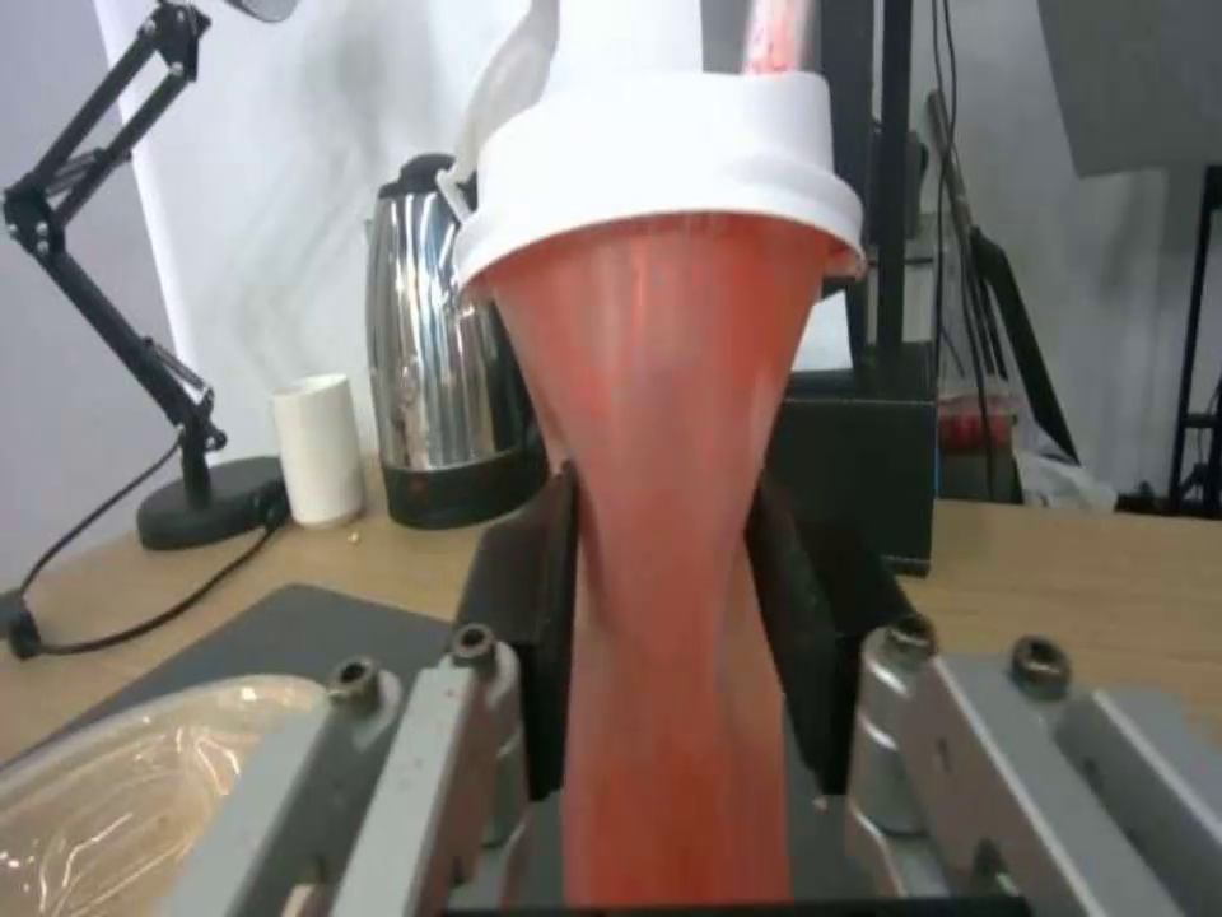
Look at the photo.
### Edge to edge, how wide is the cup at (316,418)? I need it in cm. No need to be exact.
around 7 centimetres

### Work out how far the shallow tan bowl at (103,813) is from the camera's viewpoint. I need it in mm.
around 209 millimetres

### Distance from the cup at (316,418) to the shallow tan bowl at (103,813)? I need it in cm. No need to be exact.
around 37 centimetres

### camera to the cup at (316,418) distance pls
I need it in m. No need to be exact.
around 0.55 metres

